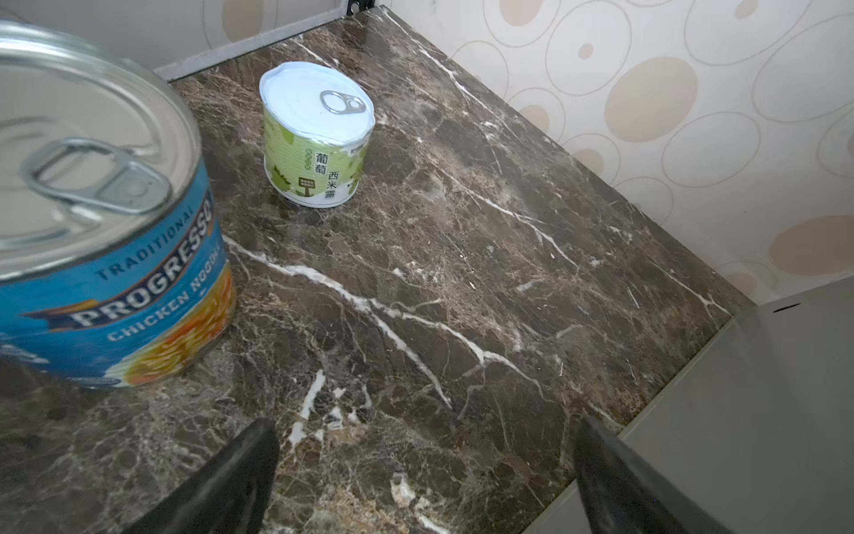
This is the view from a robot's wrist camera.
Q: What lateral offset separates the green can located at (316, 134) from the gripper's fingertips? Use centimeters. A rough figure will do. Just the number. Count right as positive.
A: -6
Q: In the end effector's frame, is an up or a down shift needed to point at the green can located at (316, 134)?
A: up
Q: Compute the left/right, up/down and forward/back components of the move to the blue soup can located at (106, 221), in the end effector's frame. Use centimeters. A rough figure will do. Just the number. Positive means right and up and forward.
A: (-9, 6, 2)
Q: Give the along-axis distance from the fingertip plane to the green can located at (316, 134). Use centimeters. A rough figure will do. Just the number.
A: 14
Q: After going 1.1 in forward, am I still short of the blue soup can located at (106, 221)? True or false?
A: False.
